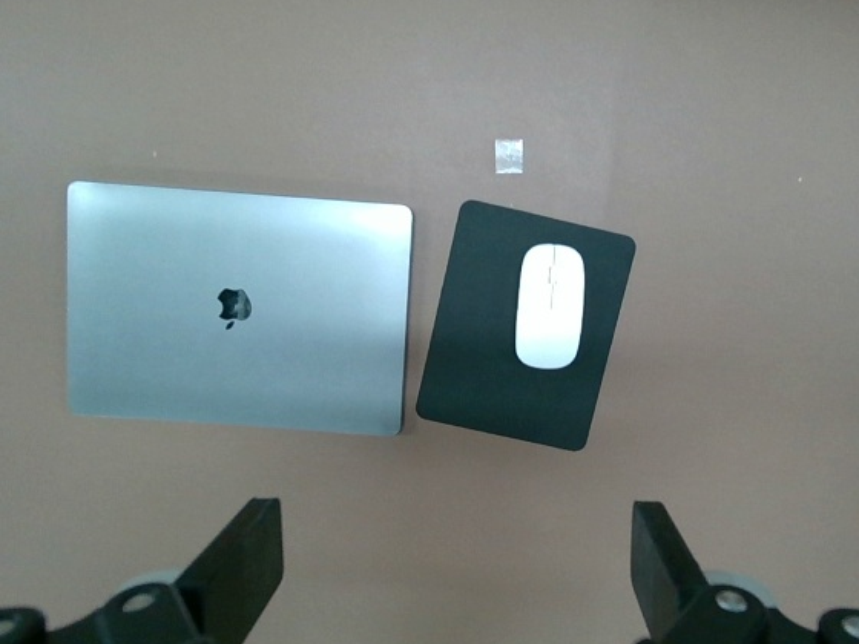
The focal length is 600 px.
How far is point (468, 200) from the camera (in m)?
0.533
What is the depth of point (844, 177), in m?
0.537
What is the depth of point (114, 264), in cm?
52.2
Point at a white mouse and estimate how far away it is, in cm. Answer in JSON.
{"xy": [554, 279], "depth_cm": 53.6}
